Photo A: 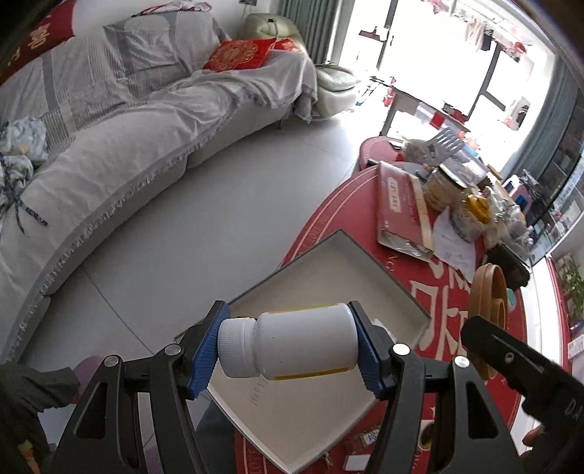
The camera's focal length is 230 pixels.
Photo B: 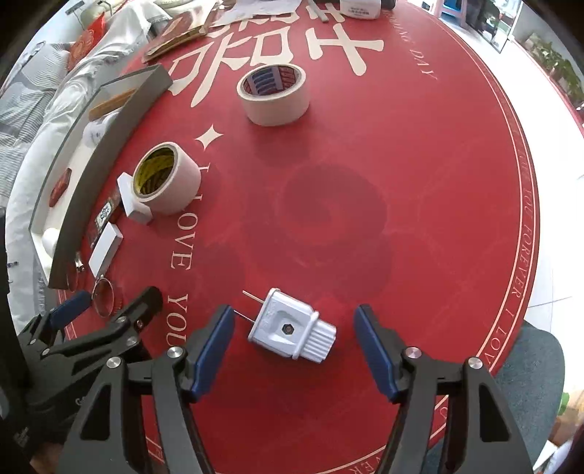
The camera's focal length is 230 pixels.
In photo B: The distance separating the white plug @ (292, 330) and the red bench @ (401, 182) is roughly 5 in.
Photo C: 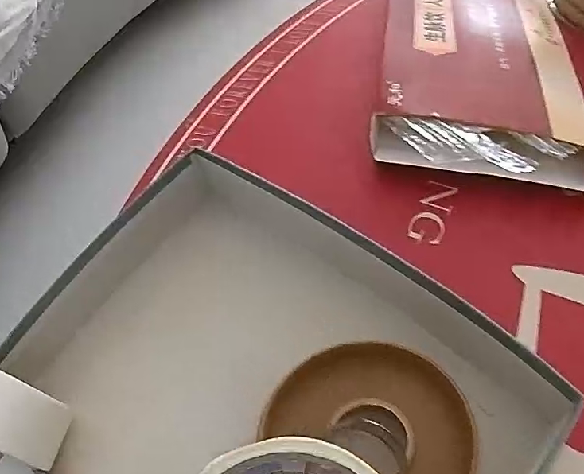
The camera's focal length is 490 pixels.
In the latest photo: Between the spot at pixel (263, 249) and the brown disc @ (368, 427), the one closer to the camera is the brown disc @ (368, 427).
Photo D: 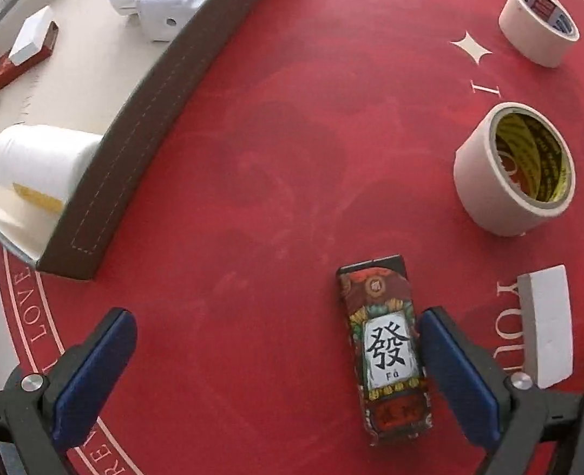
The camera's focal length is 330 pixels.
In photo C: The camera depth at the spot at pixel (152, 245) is 10 in.
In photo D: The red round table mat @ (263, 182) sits 5 in from the camera.
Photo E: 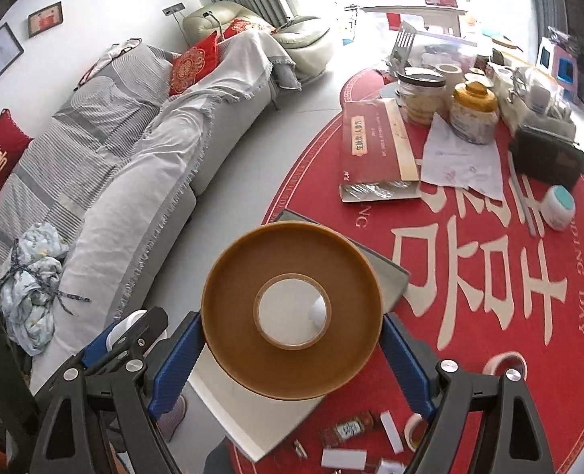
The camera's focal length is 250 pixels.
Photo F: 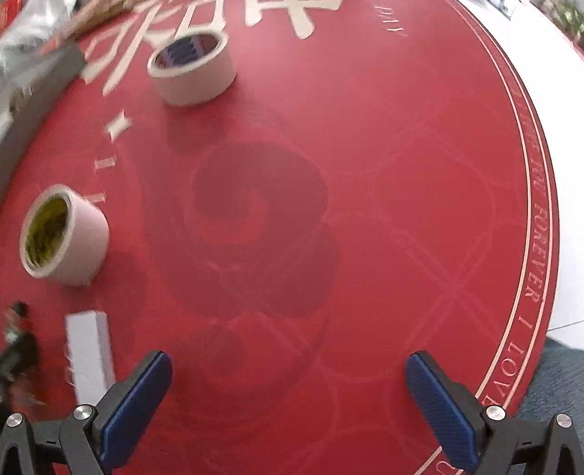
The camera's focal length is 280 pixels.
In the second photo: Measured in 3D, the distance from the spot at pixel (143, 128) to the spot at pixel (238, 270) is 8 in.
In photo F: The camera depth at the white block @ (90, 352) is 4 in.
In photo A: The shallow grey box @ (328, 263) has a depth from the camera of 14 in.
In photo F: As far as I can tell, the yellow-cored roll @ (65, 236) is 4 in from the camera.
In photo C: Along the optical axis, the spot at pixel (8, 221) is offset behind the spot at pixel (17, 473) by 30 in.
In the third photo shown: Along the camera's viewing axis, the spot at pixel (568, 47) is 13 in out.
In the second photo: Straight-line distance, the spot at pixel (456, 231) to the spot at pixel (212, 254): 7 in.
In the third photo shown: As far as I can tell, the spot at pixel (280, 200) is 8 in from the camera.
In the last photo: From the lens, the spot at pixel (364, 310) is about 5 in away.
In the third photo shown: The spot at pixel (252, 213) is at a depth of 9 in.
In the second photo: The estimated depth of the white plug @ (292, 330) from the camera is 4 in.
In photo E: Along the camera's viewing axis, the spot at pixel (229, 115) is 42 in out.
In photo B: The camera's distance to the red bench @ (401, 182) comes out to 5 in.
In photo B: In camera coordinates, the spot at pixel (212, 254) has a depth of 6 in.
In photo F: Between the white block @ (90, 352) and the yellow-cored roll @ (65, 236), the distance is 2 in.
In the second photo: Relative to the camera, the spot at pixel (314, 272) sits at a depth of 5 in.
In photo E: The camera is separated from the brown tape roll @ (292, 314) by 12 in.
